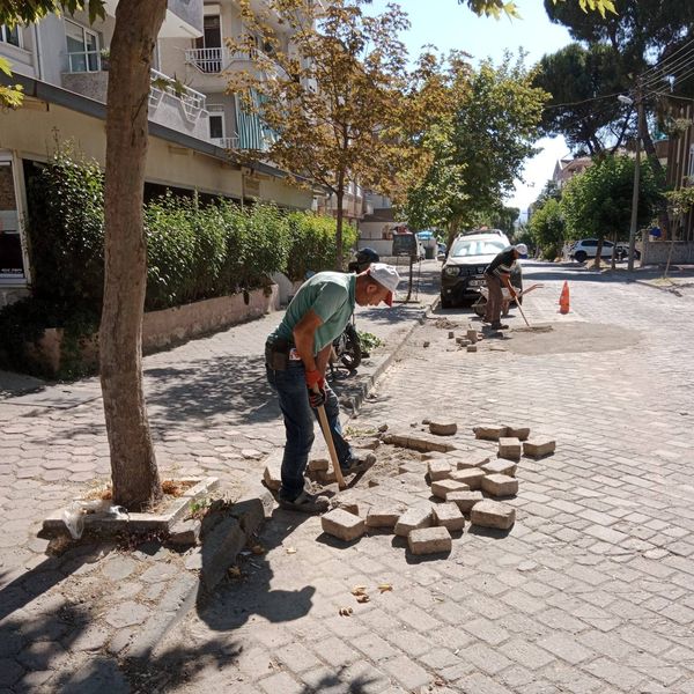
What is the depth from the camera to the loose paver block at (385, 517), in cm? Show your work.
Opposite edges: (366, 517), (399, 516)
Real size parallel to the image plane ≈ 21.0 cm
Size in pixels = √((399 − 366)² + (517 − 516)²) = 33 px
Focal length ≈ 640 px
Distance = focal length × real size / size in pixels = 640 × 21.0 / 33 = 407.3 cm
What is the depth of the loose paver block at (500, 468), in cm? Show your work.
Opposite edges: (480, 467), (516, 471)
Real size parallel to the image plane ≈ 26.1 cm
Size in pixels = √((516 − 480)² + (471 − 467)²) = 36 px
Distance = focal length × real size / size in pixels = 640 × 26.1 / 36 = 464.0 cm
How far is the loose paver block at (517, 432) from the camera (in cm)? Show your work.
Opposite edges: (506, 432), (529, 434)
Real size parallel to the image plane ≈ 20.1 cm
Size in pixels = √((529 − 506)² + (434 − 432)²) = 23 px
Distance = focal length × real size / size in pixels = 640 × 20.1 / 23 = 559.3 cm
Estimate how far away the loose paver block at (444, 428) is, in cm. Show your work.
Opposite edges: (428, 428), (457, 428)
Real size parallel to the image plane ≈ 26.0 cm
Size in pixels = 457 − 428 = 29 px
Distance = focal length × real size / size in pixels = 640 × 26.0 / 29 = 573.8 cm
